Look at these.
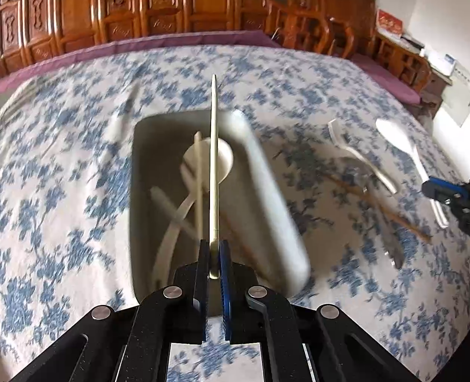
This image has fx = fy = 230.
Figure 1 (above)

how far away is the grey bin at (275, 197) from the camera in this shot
7.6 inches

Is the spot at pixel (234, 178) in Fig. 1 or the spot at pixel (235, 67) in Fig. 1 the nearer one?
the spot at pixel (234, 178) in Fig. 1

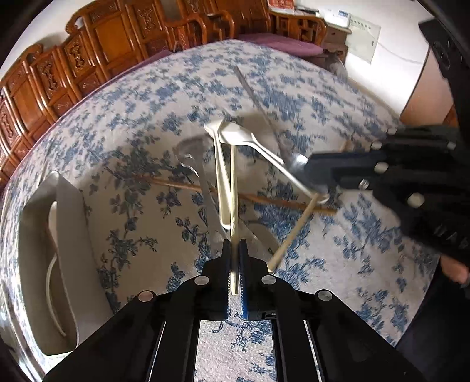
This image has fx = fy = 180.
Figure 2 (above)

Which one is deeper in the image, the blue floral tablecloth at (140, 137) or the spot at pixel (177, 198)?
the blue floral tablecloth at (140, 137)

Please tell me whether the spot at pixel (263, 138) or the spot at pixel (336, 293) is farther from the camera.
the spot at pixel (263, 138)

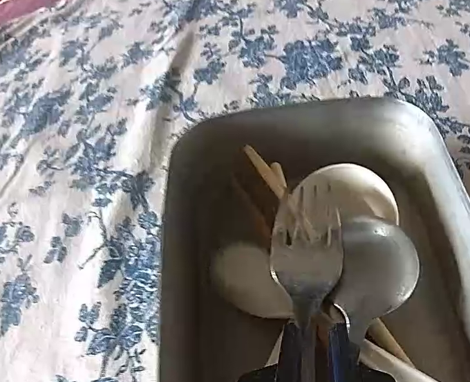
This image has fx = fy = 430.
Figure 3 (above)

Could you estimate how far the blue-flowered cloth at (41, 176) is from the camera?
11.4 inches

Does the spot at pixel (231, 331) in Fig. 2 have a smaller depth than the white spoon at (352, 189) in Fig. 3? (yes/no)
yes

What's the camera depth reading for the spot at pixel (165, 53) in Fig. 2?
28.6 inches

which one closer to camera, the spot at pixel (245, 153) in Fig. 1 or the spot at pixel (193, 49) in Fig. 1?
the spot at pixel (245, 153) in Fig. 1

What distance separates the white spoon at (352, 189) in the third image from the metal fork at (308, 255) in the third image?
1.8 inches

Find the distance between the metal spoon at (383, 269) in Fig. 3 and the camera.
6.4 inches

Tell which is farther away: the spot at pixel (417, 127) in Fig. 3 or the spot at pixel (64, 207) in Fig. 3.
the spot at pixel (64, 207) in Fig. 3

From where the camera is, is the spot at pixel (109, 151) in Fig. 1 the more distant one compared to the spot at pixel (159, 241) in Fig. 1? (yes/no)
yes

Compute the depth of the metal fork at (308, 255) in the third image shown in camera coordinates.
6.5 inches

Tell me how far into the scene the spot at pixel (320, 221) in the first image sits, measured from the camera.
9.5 inches

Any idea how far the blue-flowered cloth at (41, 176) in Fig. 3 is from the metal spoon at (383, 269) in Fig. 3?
9.5 inches

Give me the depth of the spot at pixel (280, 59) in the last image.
12.8 inches

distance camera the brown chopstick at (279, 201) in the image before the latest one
6.5 inches

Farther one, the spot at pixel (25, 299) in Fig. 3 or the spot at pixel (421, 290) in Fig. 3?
the spot at pixel (25, 299) in Fig. 3

